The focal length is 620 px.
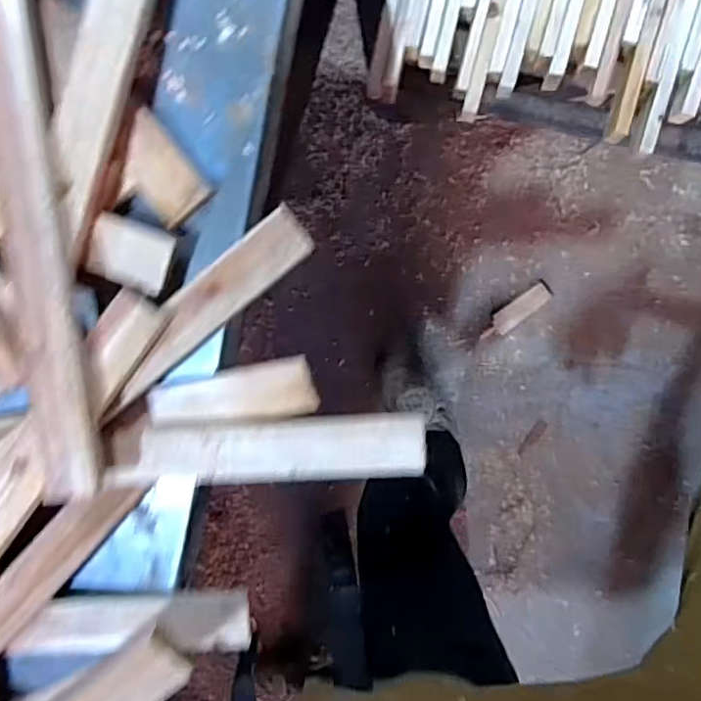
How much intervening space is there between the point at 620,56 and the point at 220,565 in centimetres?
113.6

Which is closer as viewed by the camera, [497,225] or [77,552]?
[77,552]

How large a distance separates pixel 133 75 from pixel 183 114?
0.043 m

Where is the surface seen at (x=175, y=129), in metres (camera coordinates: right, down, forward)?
(-0.134, -0.170, 0.474)

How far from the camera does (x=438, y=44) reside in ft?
2.096

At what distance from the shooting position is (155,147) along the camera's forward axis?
0.472 m

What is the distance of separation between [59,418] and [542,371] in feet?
3.032

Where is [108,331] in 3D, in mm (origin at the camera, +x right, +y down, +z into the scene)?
(-177, -14, 453)

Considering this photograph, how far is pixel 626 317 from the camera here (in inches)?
45.56

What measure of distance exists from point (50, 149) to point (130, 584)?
0.356m

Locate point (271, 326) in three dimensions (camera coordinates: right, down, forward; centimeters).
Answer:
(-15.5, -4.8, 122.0)

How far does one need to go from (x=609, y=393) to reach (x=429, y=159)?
551mm

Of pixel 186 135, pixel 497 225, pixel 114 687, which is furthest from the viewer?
pixel 497 225

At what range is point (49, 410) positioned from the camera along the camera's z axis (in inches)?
17.53

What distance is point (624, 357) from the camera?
3.815 ft

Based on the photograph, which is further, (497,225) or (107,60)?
(497,225)

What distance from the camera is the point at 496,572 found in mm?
1240

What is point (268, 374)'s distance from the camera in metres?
0.477

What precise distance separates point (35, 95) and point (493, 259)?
34.22 inches

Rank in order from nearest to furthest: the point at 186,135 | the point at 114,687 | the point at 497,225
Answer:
the point at 114,687 → the point at 186,135 → the point at 497,225

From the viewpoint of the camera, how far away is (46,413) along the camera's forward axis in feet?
1.461

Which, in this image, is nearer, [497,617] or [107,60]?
[107,60]

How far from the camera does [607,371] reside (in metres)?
1.167
